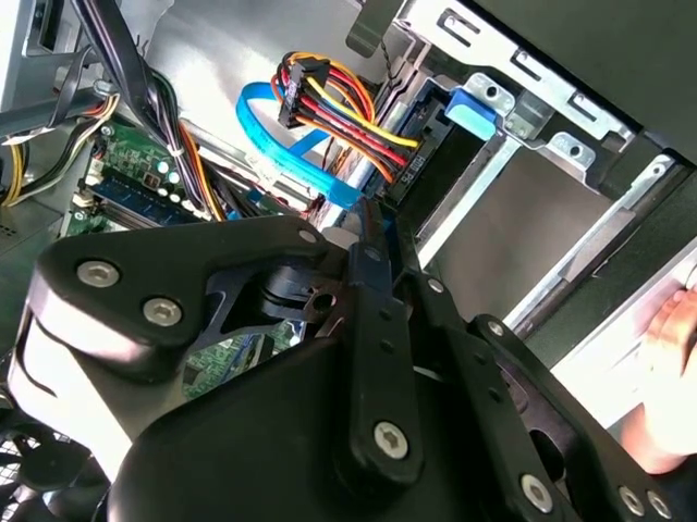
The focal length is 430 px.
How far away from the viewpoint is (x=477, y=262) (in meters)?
0.259

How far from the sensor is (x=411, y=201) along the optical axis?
162 millimetres

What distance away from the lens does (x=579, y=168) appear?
0.484 feet

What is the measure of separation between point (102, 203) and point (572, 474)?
320 millimetres

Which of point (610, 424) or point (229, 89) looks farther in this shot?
point (610, 424)

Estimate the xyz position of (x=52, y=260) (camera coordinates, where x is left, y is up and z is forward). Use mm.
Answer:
(50, -1, 72)

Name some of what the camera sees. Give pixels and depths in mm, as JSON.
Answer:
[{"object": "cage wall", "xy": [543, 206], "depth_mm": 218}, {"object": "disk", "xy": [429, 164], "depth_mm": 155}]

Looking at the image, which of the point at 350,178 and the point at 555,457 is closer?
the point at 555,457

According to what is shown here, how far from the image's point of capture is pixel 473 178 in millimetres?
156

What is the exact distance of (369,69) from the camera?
277mm

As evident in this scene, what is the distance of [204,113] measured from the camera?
29.8 cm

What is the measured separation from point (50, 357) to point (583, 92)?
0.147m

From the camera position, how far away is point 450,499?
0.069m

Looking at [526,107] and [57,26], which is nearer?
[526,107]

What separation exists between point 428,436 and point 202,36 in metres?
0.285

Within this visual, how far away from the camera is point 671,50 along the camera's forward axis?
4.55 inches

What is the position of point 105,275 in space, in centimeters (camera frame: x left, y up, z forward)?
(4.2, -0.3, 7.4)

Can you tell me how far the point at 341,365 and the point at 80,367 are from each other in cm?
4.4
